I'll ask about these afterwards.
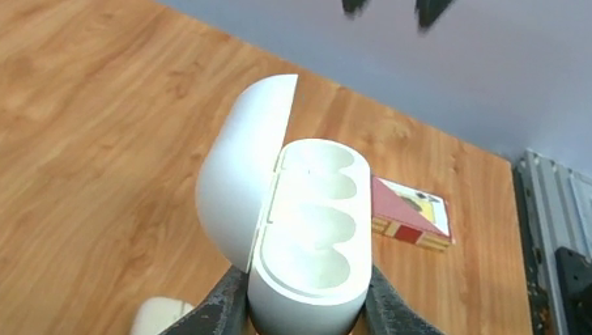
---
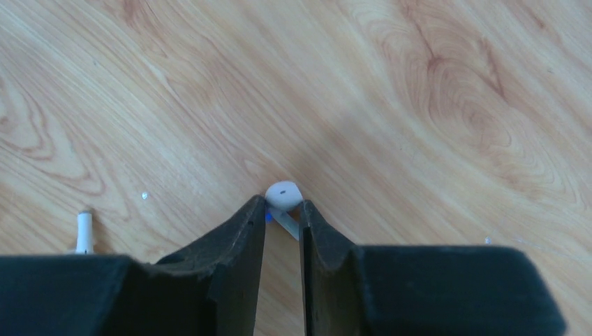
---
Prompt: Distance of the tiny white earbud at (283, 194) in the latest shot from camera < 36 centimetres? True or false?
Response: true

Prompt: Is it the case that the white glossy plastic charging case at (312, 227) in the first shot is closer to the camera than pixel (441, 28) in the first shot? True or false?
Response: true

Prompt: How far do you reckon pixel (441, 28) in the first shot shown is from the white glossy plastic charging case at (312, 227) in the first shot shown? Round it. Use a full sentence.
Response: Measured in 3D, the distance from pixel (441, 28) in the first shot shown to the white glossy plastic charging case at (312, 227) in the first shot shown is 70 centimetres.

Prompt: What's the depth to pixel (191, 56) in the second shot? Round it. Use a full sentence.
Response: The picture puts pixel (191, 56) in the second shot at a depth of 15 centimetres.

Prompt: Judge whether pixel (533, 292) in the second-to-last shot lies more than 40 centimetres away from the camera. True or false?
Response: true

